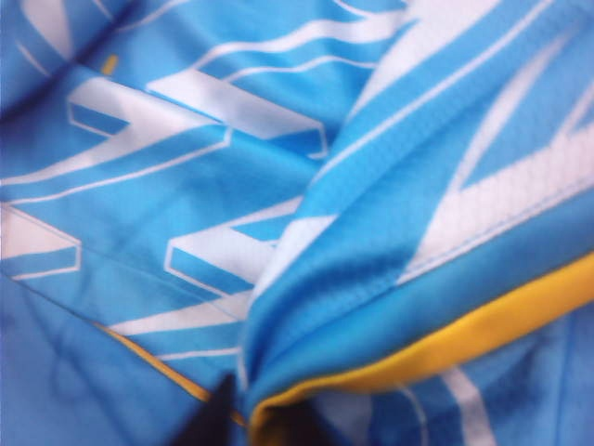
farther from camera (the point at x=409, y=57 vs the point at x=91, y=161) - The point at x=91, y=161.
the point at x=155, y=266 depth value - 7.1 inches.
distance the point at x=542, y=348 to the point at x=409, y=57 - 4.2 inches.
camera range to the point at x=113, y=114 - 7.9 inches.
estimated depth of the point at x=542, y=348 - 5.3 inches.
